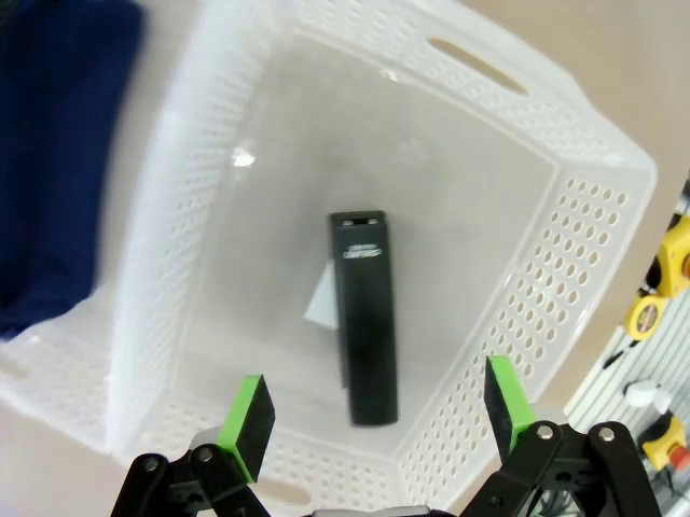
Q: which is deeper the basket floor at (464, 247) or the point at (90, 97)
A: The basket floor at (464, 247)
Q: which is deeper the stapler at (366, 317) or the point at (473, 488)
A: The point at (473, 488)
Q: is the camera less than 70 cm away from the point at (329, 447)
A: Yes
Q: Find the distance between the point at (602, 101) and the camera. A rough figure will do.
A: 21 cm
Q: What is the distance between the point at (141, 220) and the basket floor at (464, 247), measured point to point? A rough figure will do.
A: 18 cm
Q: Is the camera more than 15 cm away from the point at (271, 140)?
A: Yes
